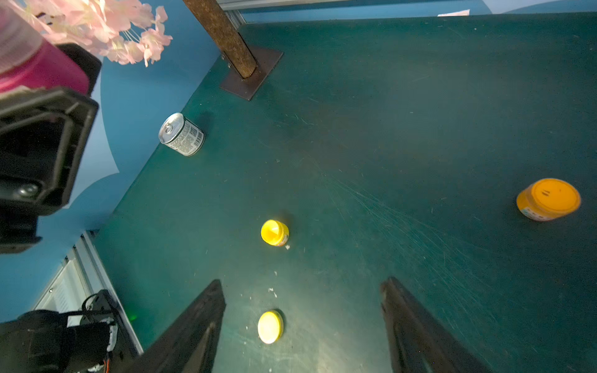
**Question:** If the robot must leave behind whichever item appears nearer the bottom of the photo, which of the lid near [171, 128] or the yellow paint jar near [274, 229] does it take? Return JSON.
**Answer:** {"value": "the lid"}

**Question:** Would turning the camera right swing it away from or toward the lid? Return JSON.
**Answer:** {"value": "away from"}

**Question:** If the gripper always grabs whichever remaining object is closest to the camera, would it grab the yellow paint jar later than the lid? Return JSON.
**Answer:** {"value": "no"}

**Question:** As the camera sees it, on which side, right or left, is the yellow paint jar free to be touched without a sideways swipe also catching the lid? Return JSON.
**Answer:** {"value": "right"}

